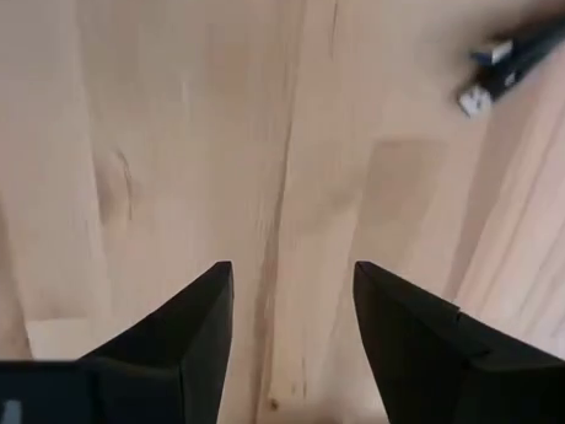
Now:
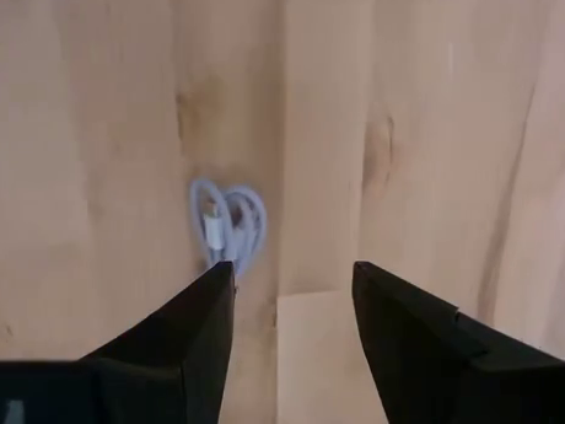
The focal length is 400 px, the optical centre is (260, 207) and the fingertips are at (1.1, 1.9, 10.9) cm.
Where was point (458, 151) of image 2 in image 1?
[209, 189]
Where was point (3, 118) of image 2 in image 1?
out of view
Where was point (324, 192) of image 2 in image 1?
[58, 224]
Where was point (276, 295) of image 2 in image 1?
[24, 320]
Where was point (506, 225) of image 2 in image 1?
[275, 264]
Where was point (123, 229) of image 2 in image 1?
out of view
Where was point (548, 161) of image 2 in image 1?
[314, 202]
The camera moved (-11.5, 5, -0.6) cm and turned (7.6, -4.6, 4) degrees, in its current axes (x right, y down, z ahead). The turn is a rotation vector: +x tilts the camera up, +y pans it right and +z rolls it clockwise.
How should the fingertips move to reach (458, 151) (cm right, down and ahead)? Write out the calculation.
Match in image 1: (209, 189)
Lens distortion: small
Corrected for the turn = (209, 189) rotated by (-7.6, 4.6, -4) degrees = (242, 245)
Disparity in x = 242 - 458 = -216 px
Pixels from centre = 242 - 260 = -18 px
Depth = (focal length * move right - pixels from centre * move ahead) / disparity = (400 * (-11.5) - (-18) * (-0.6)) / (-216) = (-4600 - 10.8) / (-216) = -4610.8 / (-216) = 21.3 cm
Right of the camera = (x - centre x) * depth / focal length = (458 - 260) * 21.3 / 400 = 10.5 cm
Down from the camera = (y - centre y) * depth / focal length = (151 - 207) * 21.3 / 400 = -3.0 cm
Offset = (right, down, depth) - fingertips = (10.5, -3.0, 21.3) - (1.1, 1.9, 10.9) = (9.4, -4.9, 10.4) cm
Would the fingertips close on that exact spot? no
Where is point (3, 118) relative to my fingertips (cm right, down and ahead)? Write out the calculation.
Match in image 1: out of view, so can't triangulate
Estimated depth ≈ 16.8 cm
Right of the camera ≈ -11.0 cm
Down from the camera ≈ -3.8 cm
Offset = (right, down, depth) - fingertips = (-11.0, -3.8, 16.8) - (1.1, 1.9, 10.9) = (-12.1, -5.7, 5.9) cm
Would the fingertips close on that exact spot? no
